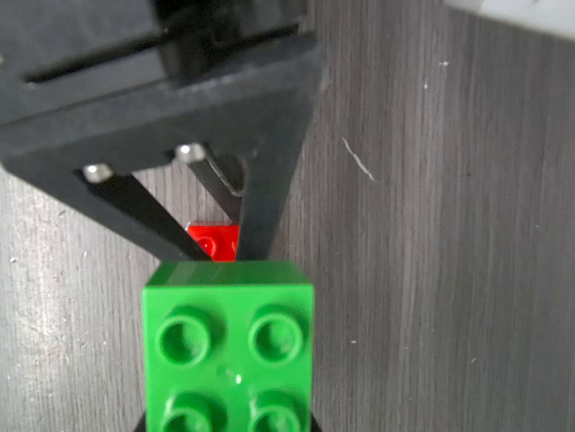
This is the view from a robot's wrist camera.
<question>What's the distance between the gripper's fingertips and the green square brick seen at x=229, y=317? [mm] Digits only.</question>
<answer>49</answer>
